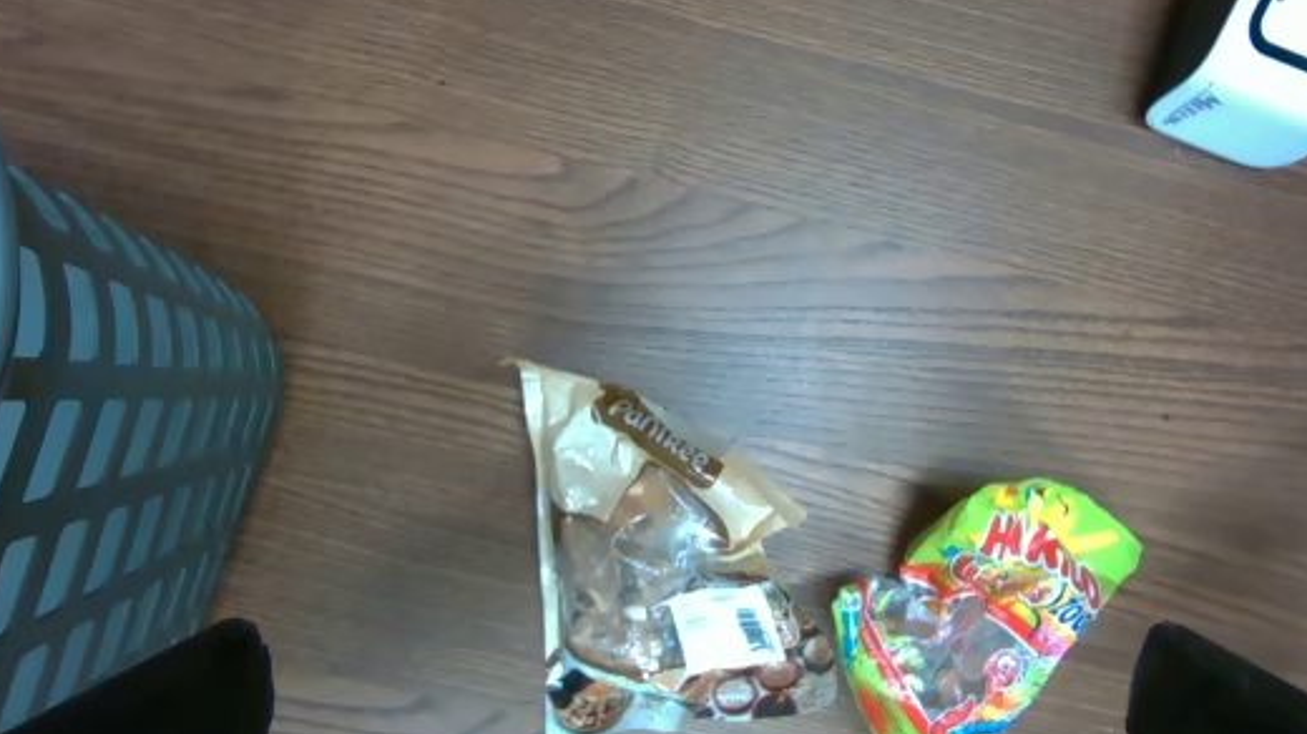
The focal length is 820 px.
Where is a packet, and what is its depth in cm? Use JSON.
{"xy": [956, 632], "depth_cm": 40.1}
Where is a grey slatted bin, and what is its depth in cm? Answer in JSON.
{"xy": [79, 360], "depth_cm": 21.0}
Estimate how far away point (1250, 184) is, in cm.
46.4
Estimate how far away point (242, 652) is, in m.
0.090
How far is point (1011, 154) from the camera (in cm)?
45.0
